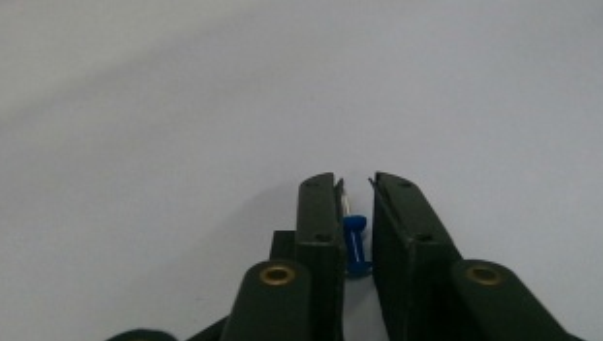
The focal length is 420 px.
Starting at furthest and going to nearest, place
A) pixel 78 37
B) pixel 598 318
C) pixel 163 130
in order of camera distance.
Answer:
pixel 78 37 > pixel 163 130 > pixel 598 318

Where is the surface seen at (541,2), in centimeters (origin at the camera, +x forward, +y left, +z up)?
(16.8, -9.7, 6.7)

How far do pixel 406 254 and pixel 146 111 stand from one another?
3.81 inches

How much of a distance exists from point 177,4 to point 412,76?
92 millimetres

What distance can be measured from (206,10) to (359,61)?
0.201 feet

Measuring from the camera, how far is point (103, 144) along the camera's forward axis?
128 millimetres

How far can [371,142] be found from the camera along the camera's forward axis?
0.427 feet

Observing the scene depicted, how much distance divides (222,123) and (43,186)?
5.3cm

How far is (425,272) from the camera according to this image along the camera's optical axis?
0.07 m

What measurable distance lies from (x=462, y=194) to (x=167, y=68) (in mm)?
103

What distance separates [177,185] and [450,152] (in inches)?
3.24

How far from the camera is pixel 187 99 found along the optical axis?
0.14 meters

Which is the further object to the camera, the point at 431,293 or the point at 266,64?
the point at 266,64

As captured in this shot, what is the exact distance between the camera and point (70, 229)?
11.3cm

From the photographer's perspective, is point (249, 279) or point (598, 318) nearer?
point (249, 279)

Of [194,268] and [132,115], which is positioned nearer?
[194,268]

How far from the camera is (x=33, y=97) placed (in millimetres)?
136

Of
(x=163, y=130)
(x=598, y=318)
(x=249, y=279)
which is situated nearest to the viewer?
(x=249, y=279)

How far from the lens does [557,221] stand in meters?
0.12

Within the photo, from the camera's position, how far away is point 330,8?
163 mm

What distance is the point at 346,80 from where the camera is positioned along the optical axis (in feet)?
0.47

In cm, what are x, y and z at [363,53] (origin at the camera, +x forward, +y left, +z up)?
(15.1, -2.2, 4.2)

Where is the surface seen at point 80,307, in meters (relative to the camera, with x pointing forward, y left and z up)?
(0.102, 0.054, -0.033)
